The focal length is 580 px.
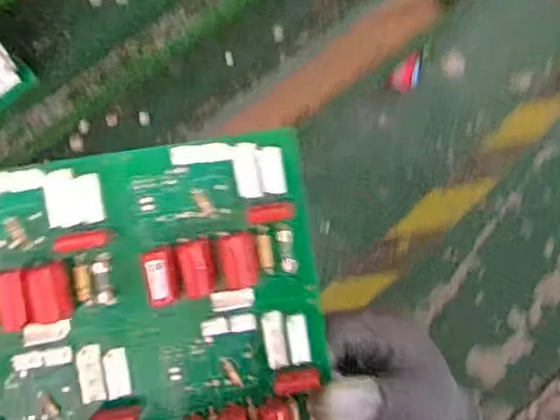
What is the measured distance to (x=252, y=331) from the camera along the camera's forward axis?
0.303 metres

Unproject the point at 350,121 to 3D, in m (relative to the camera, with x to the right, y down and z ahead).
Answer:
(0.094, -0.114, 0.742)

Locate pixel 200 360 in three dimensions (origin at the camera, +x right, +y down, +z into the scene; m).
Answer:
(-0.039, 0.077, 0.310)

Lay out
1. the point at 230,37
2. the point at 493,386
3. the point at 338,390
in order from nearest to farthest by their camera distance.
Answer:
the point at 338,390 < the point at 230,37 < the point at 493,386

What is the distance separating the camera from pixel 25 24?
1.516 ft

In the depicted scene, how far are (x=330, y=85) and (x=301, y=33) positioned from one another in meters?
0.117

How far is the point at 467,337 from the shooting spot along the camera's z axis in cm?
65.5

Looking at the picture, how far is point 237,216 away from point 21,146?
0.208 metres

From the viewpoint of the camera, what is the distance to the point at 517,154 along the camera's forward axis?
2.312ft

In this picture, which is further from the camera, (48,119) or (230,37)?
(230,37)

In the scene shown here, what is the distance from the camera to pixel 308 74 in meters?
0.630

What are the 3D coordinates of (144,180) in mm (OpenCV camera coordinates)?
(-67, -15, 304)

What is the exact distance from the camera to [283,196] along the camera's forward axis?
0.302 m

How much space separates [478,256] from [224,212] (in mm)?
465

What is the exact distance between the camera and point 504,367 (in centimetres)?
63.3

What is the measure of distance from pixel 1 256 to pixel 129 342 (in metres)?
0.076

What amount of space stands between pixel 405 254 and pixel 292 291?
1.361 feet

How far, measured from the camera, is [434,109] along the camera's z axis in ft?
2.429

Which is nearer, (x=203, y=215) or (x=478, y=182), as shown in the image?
(x=203, y=215)

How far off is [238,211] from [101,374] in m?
0.104

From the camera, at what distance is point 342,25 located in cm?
55.8

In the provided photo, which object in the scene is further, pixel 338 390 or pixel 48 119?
pixel 48 119

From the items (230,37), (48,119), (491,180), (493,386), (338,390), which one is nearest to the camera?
(338,390)
